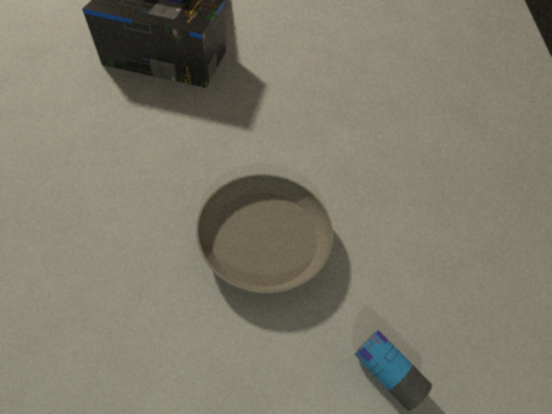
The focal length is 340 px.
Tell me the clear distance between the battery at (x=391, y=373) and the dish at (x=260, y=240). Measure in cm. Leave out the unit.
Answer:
6
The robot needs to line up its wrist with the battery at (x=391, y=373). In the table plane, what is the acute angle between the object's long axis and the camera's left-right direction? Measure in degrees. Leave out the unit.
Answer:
48
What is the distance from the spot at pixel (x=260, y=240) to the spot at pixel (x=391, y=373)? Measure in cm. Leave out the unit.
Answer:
15
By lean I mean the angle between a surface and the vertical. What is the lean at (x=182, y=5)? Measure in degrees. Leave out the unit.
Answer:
90
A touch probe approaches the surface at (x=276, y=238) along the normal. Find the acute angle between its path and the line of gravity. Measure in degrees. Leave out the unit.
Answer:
0
